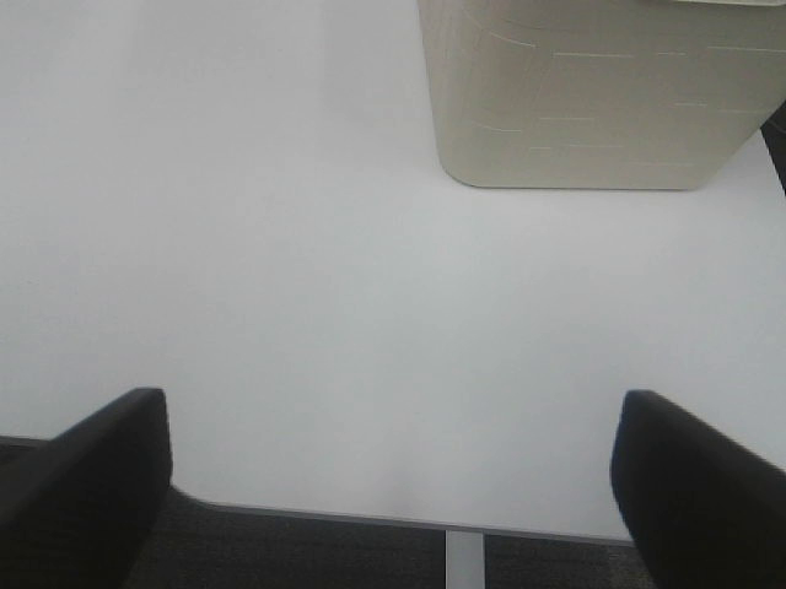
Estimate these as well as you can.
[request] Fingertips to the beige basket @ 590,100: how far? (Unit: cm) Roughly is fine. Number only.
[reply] 26
